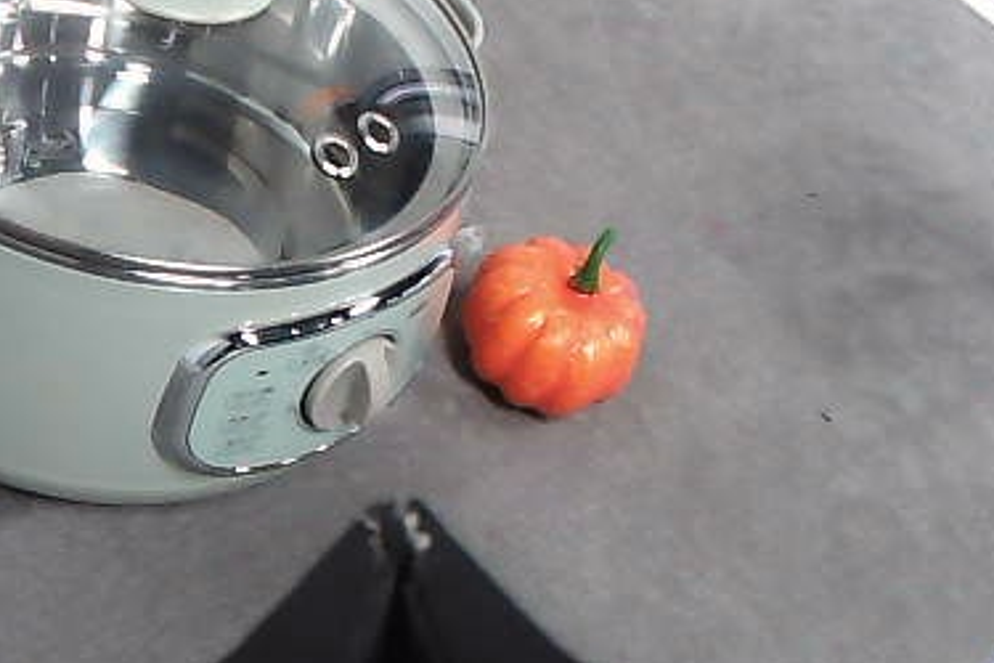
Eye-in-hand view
Q1. Which way does the knob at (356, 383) slide in the picture if it's pulled toward the orange pumpkin, right or left?
A1. Right

Q2. Which side edge of the image does the lid manage to be nearer to than the knob, right or left?
A2. Left

Q3. If the picture were mirrored top-to-bottom, would the lid then sit nearer the top edge than the knob?
A3. No

